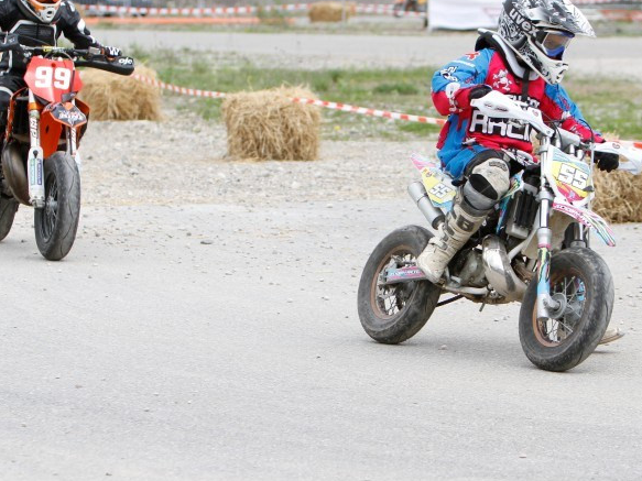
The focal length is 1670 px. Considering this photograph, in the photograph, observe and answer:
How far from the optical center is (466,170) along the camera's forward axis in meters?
7.84

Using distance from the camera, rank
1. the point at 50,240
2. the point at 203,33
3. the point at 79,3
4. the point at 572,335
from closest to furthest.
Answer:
the point at 572,335 → the point at 50,240 → the point at 203,33 → the point at 79,3

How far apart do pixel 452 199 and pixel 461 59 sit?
68cm

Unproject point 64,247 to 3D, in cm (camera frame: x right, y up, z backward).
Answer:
(-160, -4, -1037)

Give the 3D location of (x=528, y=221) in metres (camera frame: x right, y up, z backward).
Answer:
(0.96, 0.09, -7.77)

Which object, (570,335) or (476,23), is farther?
(476,23)

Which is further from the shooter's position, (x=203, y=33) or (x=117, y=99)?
(x=203, y=33)

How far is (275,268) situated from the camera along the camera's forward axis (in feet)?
34.8

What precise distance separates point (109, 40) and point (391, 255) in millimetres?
27921

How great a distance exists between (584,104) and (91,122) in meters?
6.76

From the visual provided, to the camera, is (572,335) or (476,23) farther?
(476,23)

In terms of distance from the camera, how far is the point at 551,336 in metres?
7.56

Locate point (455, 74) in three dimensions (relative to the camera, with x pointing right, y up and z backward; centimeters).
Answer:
(63, 78, -779)

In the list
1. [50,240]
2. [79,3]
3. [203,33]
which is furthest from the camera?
[79,3]

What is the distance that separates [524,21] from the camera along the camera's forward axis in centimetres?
770

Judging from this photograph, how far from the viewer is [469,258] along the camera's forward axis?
7.96 meters

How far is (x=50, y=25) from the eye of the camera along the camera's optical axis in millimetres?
11168

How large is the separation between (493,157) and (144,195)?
684 cm

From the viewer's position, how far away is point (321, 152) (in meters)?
17.3

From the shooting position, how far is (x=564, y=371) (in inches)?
296

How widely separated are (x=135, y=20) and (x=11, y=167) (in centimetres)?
3491

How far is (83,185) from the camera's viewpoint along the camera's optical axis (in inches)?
583

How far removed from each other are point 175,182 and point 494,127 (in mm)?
7358
